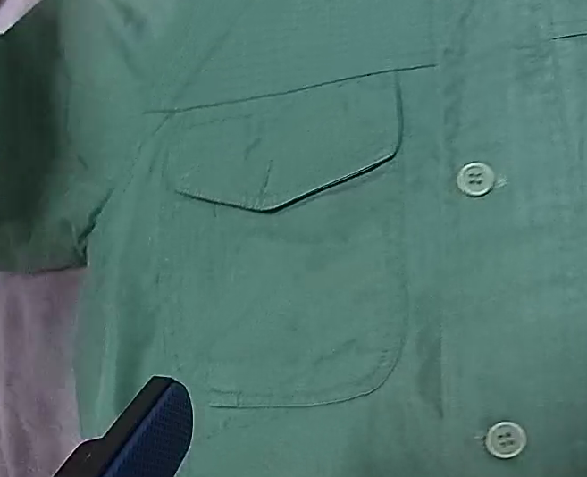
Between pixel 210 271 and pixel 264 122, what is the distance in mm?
84

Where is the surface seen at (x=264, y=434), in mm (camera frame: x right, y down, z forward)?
(-17, 93, 252)

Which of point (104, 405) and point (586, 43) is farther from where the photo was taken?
point (104, 405)

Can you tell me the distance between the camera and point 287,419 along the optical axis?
0.811ft

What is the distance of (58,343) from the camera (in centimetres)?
33.9

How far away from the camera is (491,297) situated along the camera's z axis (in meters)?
0.217

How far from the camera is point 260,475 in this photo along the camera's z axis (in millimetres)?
247

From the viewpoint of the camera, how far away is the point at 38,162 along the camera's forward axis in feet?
1.100

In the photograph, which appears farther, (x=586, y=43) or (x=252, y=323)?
(x=252, y=323)

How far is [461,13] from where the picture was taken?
0.824ft

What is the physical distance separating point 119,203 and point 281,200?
10.9 cm

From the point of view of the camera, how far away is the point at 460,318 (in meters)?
0.221

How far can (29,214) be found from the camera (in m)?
0.327

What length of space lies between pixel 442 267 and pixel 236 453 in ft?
0.446

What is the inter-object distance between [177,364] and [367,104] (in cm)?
16.8

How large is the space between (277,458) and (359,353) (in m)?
0.065

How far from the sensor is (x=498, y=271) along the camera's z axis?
218 mm

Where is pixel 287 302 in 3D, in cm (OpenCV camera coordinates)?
(-0.3, 3.0, 26.3)

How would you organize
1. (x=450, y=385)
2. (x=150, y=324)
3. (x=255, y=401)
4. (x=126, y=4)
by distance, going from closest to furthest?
(x=450, y=385) < (x=255, y=401) < (x=150, y=324) < (x=126, y=4)

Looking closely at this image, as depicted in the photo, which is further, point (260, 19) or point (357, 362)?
point (260, 19)

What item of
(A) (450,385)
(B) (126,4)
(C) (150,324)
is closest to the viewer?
(A) (450,385)

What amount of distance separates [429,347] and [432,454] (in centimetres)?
4.5

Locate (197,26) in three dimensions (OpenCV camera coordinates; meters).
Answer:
(-0.066, -0.134, 0.334)
